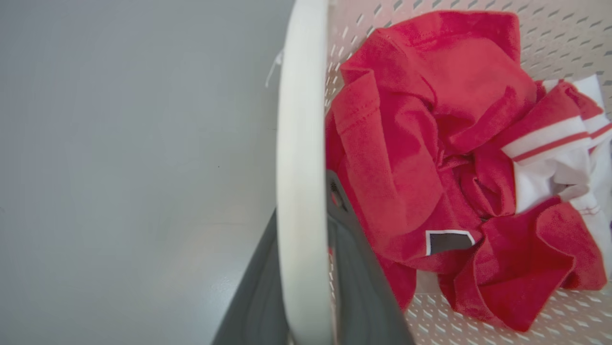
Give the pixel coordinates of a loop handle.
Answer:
(300, 120)

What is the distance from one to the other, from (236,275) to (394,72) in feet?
0.72

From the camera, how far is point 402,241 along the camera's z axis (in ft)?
0.47

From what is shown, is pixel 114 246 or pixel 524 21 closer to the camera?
pixel 524 21

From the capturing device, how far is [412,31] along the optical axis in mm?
143

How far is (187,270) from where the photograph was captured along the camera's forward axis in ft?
0.73

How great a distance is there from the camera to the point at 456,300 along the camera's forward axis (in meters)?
0.16

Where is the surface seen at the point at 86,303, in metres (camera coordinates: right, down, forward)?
(-0.219, 0.139, 0.219)

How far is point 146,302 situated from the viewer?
222 millimetres

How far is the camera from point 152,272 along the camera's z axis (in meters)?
0.22

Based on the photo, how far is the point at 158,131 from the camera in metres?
0.22

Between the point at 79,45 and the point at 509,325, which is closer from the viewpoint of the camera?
the point at 509,325

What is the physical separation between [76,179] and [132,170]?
0.06 metres

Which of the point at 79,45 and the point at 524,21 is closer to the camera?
the point at 524,21

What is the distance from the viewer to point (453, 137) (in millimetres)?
151

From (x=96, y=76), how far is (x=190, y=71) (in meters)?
0.09

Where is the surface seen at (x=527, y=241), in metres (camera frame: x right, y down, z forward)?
(0.153, 0.054, 0.155)

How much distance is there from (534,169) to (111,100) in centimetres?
35.0
